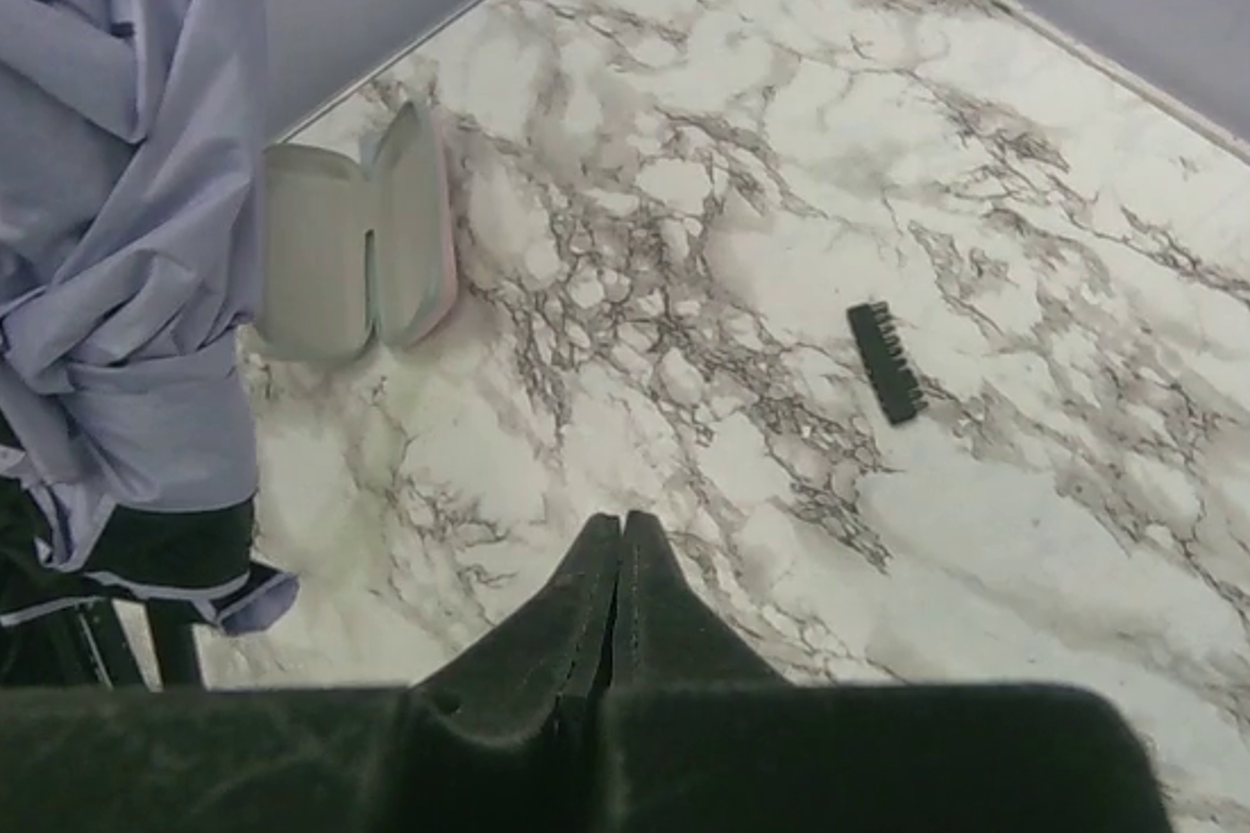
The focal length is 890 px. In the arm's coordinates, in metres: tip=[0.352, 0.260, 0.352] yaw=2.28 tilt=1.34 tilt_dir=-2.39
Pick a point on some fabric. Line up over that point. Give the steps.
Fabric: pixel (89, 205)
Spot straight below the gripper: (776, 751)
Offset right in the image ≈ -0.076 m
Offset up in the image ≈ 0.042 m
Image right, in the arm's axes = (cos(yaw), sin(yaw)) = (cos(2.28), sin(2.28)) = (-0.651, 0.759)
Image up, in the arm's axes = (-sin(yaw), cos(yaw)) = (-0.759, -0.651)
Move = offset right * image right + offset up * image up = -0.076 * (-0.651, 0.759) + 0.042 * (-0.759, -0.651) = (0.018, -0.085) m
New position = tip + move = (0.352, 0.260) + (0.018, -0.085) = (0.370, 0.175) m
Distance to move = sqrt(0.018^2 + (-0.085)^2) = 0.087 m
Lined up before moving (within 0.02 m)? 0.087 >= 0.02, so no
